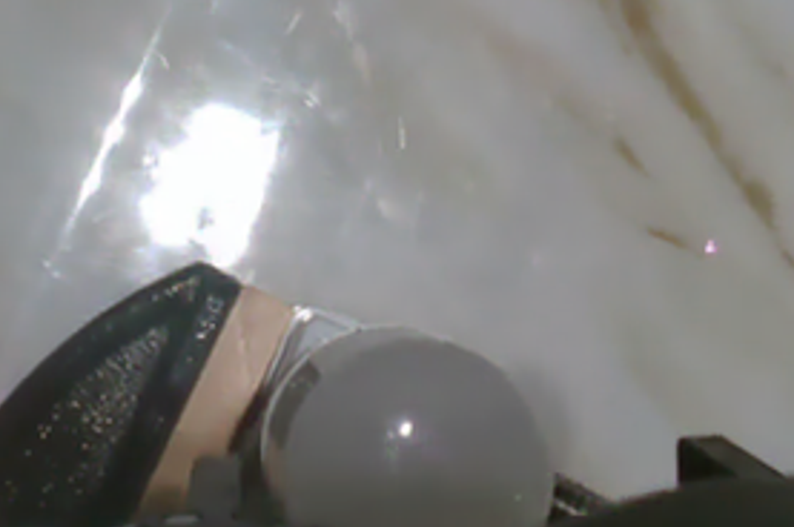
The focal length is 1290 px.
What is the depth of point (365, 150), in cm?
34.8
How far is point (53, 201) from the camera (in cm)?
33.9
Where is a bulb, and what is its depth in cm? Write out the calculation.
Position in the image: (402, 445)
Endpoints: (273, 397), (548, 496)
Size in the image = sqrt((548 - 273)^2 + (496 - 397)^2) = 292 px
True size: about 5.5 cm
Distance = focal length * true size / size in the image = 1290 * 5.5 / 292 = 24.3 cm
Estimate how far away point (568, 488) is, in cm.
32.3
